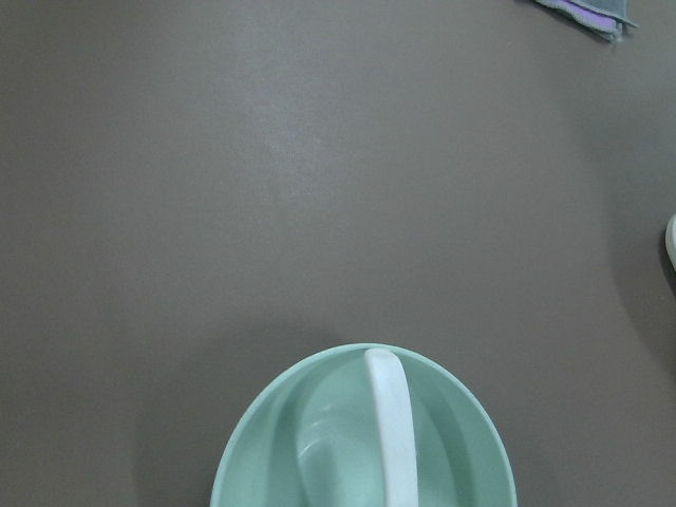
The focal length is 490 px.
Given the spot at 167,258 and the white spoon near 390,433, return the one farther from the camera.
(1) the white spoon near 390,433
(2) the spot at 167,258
2
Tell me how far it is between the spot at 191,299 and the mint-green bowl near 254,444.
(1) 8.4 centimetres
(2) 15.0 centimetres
1
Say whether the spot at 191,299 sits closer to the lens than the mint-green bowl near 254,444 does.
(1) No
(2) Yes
1
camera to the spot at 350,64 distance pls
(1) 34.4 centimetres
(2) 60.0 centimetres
1
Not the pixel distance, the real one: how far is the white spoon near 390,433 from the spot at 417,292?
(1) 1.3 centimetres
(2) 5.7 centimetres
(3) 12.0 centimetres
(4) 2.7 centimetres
3
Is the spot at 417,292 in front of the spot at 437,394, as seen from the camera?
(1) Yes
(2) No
2
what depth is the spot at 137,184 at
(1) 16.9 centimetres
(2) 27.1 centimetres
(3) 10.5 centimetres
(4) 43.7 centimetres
2
